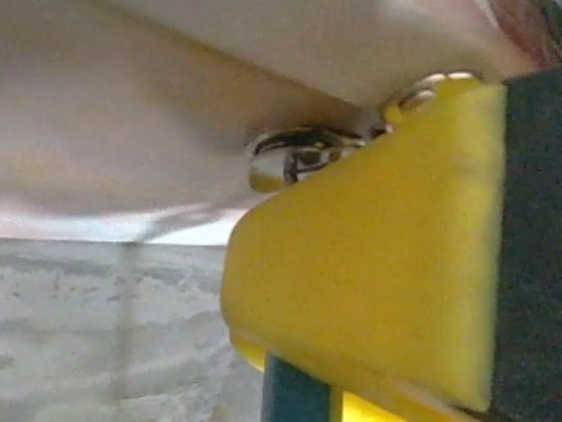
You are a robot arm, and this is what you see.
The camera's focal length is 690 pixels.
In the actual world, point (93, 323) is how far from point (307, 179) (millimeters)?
Around 66 millimeters.
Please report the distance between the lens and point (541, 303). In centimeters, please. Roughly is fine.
6 centimeters, roughly.
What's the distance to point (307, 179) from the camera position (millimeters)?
Maybe 84 millimeters.
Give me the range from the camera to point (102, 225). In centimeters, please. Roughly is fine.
12 centimeters or so.
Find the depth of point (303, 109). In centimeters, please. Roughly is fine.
It's roughly 9 centimeters from the lens.
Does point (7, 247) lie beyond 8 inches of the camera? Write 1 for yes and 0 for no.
0
